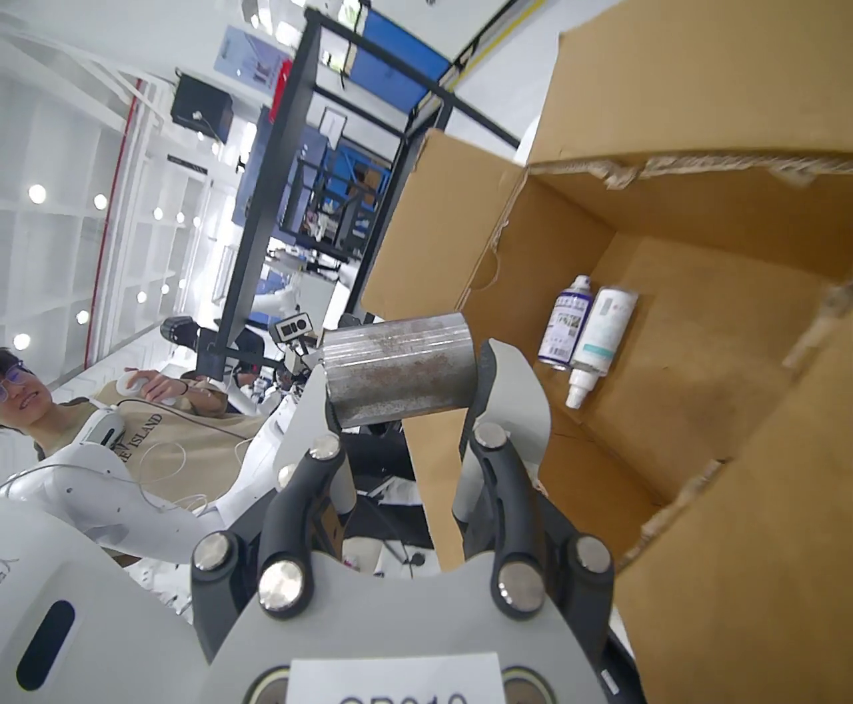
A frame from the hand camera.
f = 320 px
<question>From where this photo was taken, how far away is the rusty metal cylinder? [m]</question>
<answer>0.11 m</answer>
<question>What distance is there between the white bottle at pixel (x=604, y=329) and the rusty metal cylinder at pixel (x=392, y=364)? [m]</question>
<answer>0.32 m</answer>
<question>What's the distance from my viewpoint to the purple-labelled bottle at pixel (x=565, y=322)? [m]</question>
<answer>0.38 m</answer>
